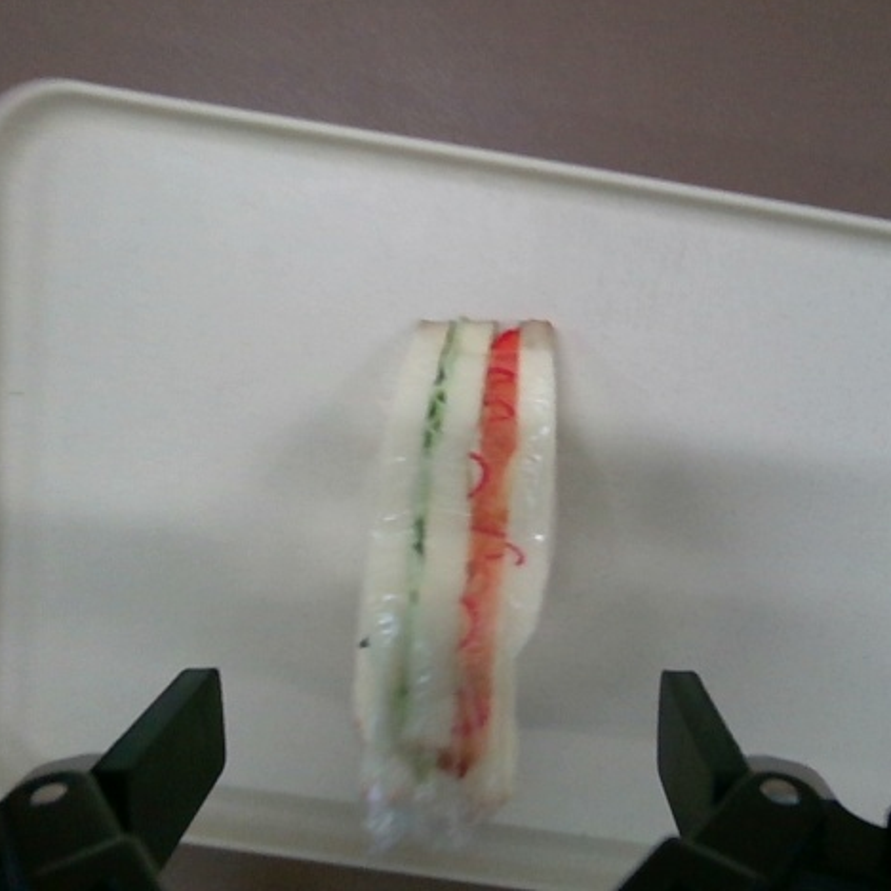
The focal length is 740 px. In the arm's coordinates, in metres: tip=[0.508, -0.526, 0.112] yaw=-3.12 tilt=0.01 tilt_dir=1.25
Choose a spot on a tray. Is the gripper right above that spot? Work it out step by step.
Tray: at (825, 410)
Where the gripper would land: (457, 612)
Error right in the image ≈ 0.127 m
Error up in the image ≈ 0.045 m
Image right, in the arm's axes = (cos(yaw), sin(yaw)) = (cos(-3.12), sin(-3.12)) = (-1.000, -0.022)
Image up, in the arm's axes = (-sin(yaw), cos(yaw)) = (0.022, -1.000)
Move = error right · image right + error up · image up = 0.127 · (-1.000, -0.022) + 0.045 · (0.022, -1.000) = (-0.126, -0.048) m
New position = tip + move = (0.508, -0.526) + (-0.126, -0.048) = (0.382, -0.574) m
Distance to move = √((-0.126)² + (-0.048)²) = 0.135 m
Lined up (within 0.02 m)? 0.135 ≥ 0.02, so no
